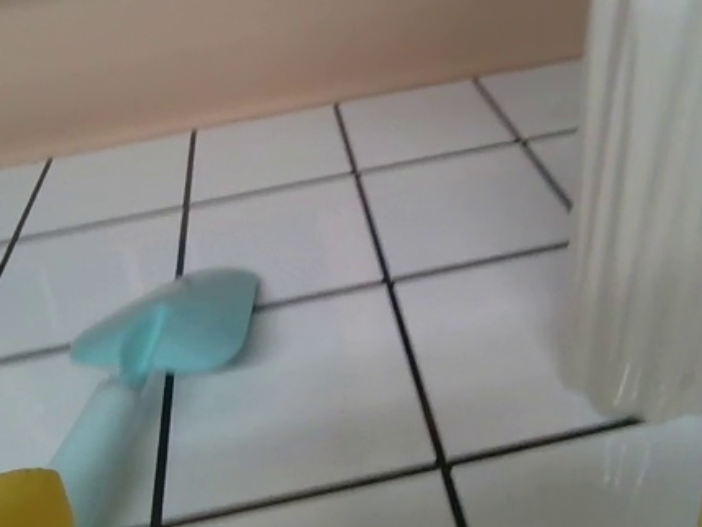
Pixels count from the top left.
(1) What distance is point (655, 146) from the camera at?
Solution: 16.1cm.
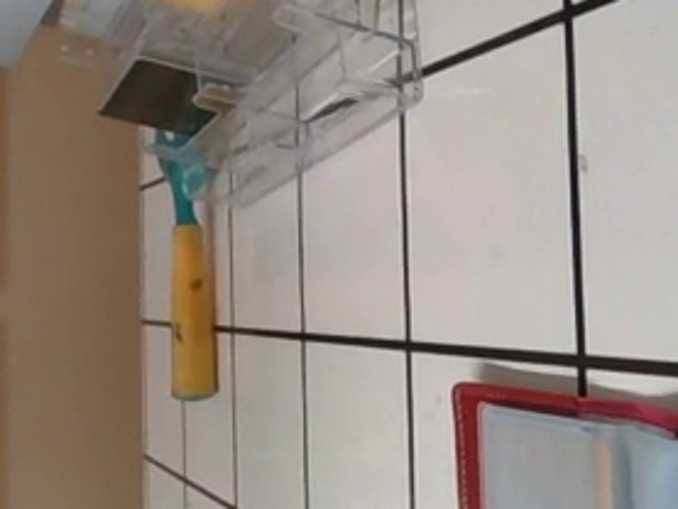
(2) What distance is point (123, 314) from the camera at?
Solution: 79.0cm.
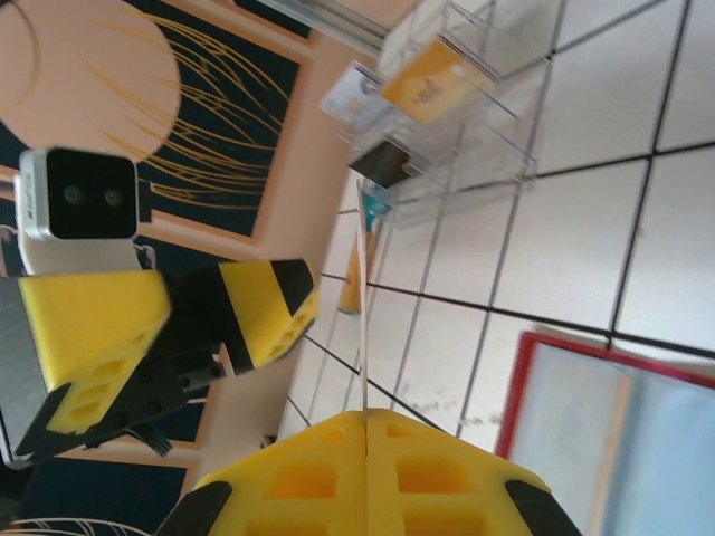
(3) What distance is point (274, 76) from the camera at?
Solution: 72.9cm.
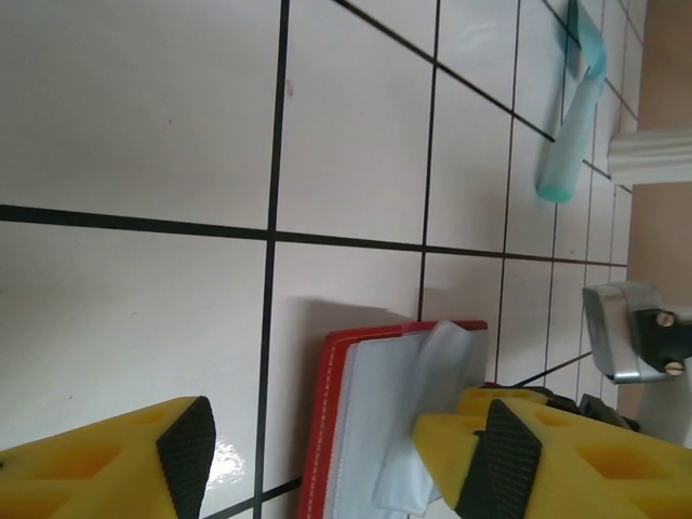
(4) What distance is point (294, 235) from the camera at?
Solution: 16.7cm.
